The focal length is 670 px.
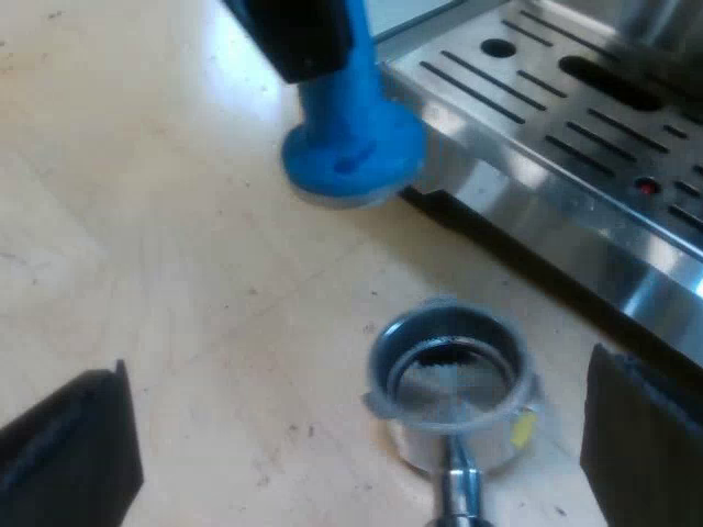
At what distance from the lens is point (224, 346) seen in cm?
29.1

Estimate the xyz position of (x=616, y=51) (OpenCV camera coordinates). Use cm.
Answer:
(13.1, -11.5, 34.8)

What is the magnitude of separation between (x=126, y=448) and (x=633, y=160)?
0.828 feet

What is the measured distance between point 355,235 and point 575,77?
0.13 m

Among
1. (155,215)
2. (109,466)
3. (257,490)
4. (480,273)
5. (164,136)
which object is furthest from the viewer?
(164,136)

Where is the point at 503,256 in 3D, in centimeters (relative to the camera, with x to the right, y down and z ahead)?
(7.0, -0.9, 32.8)

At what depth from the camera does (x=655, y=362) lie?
0.28 m

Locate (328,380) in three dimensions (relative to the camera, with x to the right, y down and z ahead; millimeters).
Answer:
(-13, 44, 280)

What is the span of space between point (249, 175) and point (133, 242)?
7.3 centimetres

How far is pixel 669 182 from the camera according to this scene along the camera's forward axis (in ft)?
0.92

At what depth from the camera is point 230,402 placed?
273 mm

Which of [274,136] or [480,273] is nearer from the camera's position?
[480,273]

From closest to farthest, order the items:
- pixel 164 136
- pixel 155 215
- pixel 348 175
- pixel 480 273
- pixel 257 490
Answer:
pixel 348 175 < pixel 257 490 < pixel 480 273 < pixel 155 215 < pixel 164 136

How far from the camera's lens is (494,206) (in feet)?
0.99

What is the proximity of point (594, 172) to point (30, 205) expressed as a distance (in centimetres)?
27.6

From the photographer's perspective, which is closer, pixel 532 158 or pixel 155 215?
pixel 532 158

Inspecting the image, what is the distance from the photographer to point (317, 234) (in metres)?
0.34

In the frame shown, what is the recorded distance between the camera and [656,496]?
3.52 inches

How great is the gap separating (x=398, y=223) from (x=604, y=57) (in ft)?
0.44

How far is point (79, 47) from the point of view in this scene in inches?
17.68

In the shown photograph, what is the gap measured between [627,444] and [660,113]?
25.8 cm

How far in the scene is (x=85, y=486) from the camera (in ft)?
0.29

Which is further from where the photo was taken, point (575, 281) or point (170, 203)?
point (170, 203)
